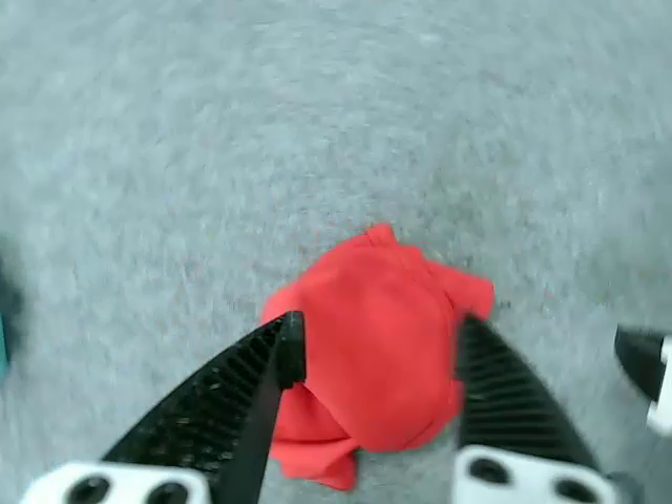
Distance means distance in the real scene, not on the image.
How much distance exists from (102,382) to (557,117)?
42.0 centimetres

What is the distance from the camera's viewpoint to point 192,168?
1.187 feet

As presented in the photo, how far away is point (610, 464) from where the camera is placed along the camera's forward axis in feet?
1.16

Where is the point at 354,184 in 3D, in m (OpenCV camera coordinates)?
(0.025, -0.050, 0.378)

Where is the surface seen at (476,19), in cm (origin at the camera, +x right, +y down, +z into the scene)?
(14.0, -20.7, 43.7)

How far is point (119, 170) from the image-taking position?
13.88 inches

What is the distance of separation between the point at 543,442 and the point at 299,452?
0.24m

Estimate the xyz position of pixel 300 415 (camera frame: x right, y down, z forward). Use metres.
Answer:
(-0.014, 0.105, 0.298)

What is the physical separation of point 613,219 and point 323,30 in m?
0.29

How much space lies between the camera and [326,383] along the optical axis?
0.934ft

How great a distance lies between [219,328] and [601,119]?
14.79 inches

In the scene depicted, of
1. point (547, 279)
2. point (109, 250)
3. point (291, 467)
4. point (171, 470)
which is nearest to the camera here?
point (171, 470)

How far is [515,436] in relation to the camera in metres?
0.09

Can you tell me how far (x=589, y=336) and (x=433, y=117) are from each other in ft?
0.71

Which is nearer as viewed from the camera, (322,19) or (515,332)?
(515,332)

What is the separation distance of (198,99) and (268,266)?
145mm

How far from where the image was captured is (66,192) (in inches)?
13.48

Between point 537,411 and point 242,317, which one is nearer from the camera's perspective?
point 537,411

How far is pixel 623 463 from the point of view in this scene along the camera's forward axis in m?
0.35

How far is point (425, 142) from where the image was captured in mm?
397

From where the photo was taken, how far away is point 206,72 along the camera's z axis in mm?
384

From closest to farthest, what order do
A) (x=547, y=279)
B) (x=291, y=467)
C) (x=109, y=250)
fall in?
1. (x=291, y=467)
2. (x=109, y=250)
3. (x=547, y=279)

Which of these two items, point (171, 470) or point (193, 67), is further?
point (193, 67)
